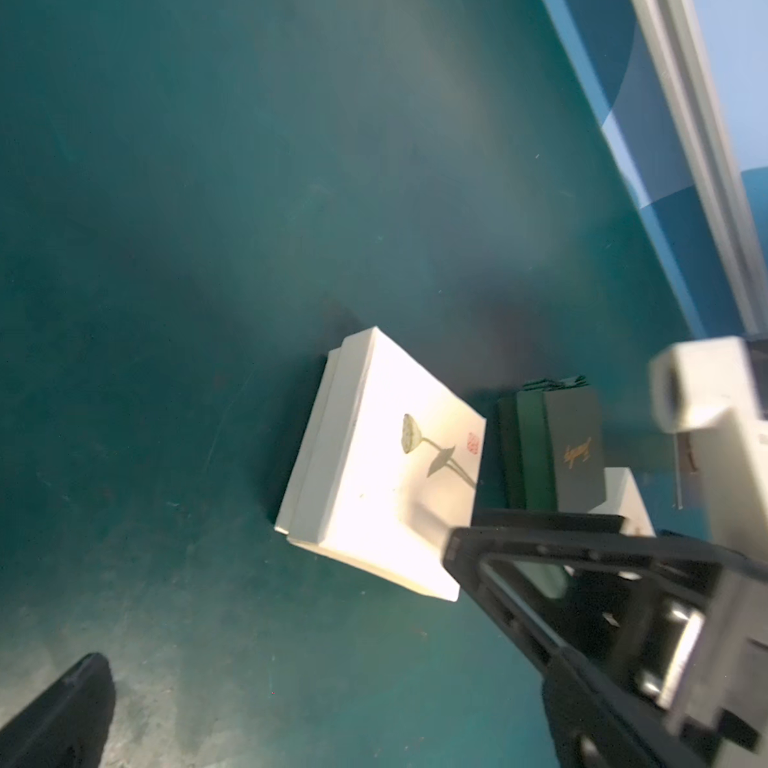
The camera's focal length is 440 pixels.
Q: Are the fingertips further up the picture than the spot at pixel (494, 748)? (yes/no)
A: yes
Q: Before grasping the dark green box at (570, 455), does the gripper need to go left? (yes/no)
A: no
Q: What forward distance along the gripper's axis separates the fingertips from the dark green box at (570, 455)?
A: approximately 175 mm
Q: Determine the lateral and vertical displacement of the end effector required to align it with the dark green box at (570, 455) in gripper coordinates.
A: right: 156 mm and down: 68 mm
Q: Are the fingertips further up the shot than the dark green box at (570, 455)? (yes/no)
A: no
